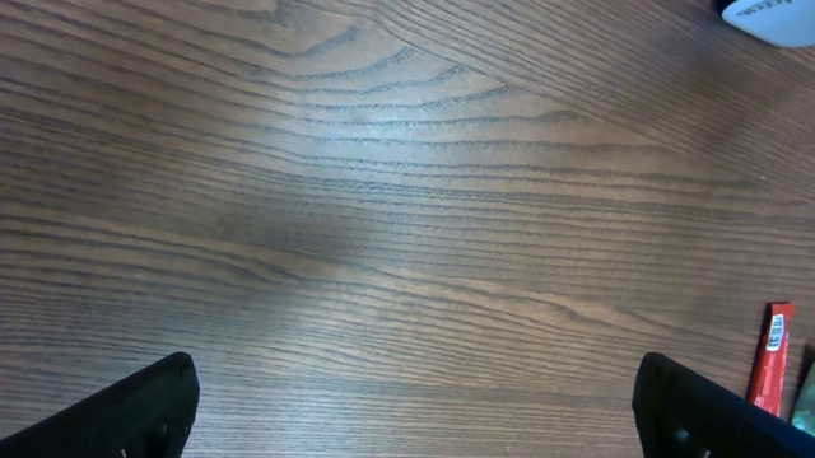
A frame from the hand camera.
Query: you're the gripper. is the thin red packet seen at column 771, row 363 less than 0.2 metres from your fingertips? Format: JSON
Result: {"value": false}
